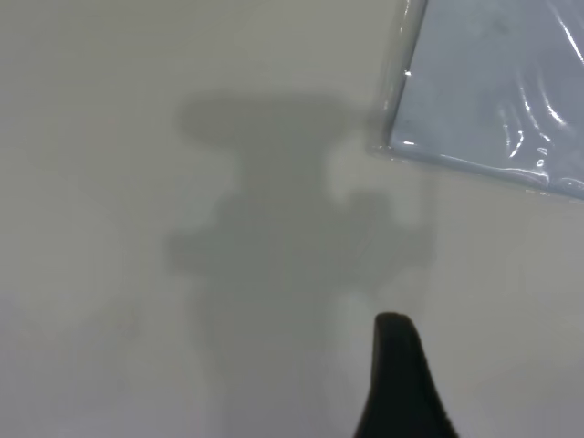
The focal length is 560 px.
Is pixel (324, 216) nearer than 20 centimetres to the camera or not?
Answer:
nope
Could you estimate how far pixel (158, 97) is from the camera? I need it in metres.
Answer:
approx. 0.33 metres
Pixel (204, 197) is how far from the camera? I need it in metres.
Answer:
approx. 0.34 metres
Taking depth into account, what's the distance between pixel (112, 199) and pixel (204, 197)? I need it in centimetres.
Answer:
approx. 5 centimetres
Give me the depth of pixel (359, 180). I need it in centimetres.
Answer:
approx. 34 centimetres
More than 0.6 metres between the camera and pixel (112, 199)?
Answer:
nope
